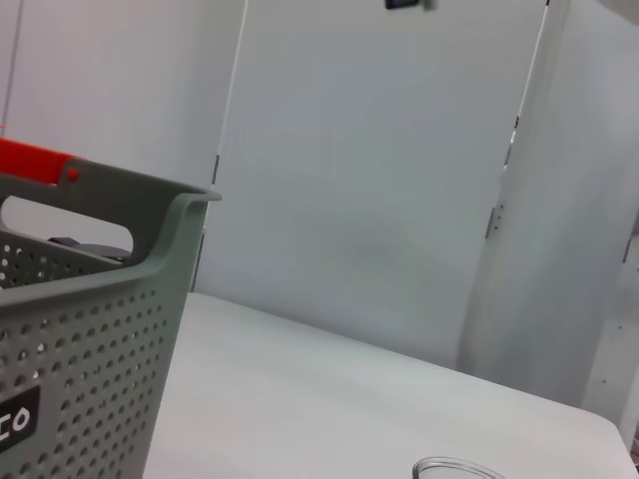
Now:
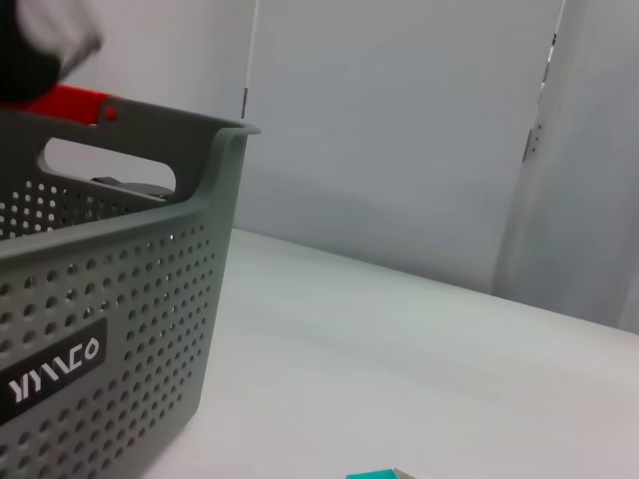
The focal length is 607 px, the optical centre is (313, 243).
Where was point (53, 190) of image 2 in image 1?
[6, 248]
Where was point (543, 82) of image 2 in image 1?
[505, 164]
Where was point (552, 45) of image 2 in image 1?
[515, 128]
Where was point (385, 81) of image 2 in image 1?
[354, 155]
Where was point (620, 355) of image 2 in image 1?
[581, 438]
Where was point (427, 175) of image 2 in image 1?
[393, 247]
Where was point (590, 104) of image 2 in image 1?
[550, 186]
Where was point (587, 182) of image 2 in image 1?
[548, 261]
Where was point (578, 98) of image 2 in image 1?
[538, 180]
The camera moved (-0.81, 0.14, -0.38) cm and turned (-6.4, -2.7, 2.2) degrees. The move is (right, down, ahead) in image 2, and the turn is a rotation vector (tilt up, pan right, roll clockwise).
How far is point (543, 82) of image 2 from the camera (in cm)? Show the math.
Match in image 1: (505, 164)
Lens distortion: small
Corrected for the turn = (505, 164) rotated by (6.4, 2.7, -2.2) degrees = (537, 84)
Parallax in x = 537 - 543 = -6 px, too small to triangulate
Estimated depth ≈ 76.7 cm
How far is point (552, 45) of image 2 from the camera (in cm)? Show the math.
Match in image 1: (515, 128)
Lens distortion: small
Corrected for the turn = (515, 128) rotated by (6.4, 2.7, -2.2) degrees = (548, 45)
Parallax in x = 548 - 552 = -4 px, too small to triangulate
Estimated depth ≈ 75.7 cm
